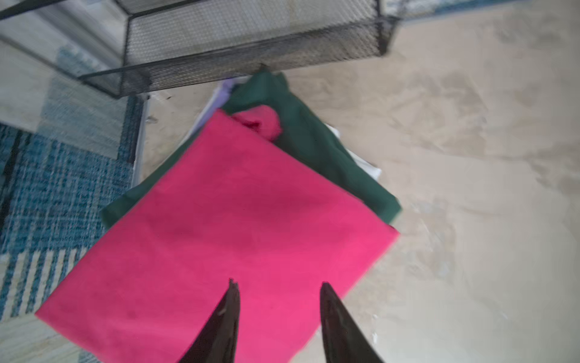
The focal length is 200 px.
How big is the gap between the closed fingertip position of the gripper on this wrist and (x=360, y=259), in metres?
0.09

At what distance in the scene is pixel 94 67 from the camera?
1.102ft

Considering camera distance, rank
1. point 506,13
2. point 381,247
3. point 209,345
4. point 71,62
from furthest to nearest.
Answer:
point 71,62
point 506,13
point 381,247
point 209,345

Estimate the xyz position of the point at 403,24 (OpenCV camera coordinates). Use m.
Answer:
(0.168, -0.191, 0.274)

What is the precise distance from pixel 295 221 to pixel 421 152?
182 mm

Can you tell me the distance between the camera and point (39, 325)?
0.819 ft

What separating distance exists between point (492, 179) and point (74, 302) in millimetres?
411

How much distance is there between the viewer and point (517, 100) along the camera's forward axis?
22.4 cm

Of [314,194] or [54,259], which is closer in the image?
[314,194]

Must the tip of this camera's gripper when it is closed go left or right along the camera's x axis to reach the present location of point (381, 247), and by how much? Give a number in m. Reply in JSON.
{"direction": "right", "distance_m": 0.078}

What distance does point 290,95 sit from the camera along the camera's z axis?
21.5cm

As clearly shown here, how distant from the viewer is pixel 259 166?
180mm

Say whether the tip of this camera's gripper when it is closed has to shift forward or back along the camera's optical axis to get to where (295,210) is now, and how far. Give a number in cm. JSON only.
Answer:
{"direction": "forward", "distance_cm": 7.0}

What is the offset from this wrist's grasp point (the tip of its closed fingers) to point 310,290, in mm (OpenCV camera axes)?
(25, 33, 65)

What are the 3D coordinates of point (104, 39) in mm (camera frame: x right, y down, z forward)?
(-285, -208, 330)

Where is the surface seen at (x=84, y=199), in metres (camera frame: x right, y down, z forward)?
(-0.307, 0.035, 0.318)

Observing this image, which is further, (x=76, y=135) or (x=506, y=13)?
(x=76, y=135)

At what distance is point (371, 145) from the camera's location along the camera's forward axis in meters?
0.25

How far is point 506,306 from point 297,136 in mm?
254

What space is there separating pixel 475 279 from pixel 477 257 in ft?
0.07

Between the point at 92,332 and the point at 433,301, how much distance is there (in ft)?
1.03

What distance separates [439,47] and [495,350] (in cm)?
31.2

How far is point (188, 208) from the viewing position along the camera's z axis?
183 millimetres

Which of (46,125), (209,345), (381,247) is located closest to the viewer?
(209,345)

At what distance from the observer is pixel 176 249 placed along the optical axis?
17.0 cm

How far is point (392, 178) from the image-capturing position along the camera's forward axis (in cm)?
24.0

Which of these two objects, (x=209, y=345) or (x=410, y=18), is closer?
(x=209, y=345)
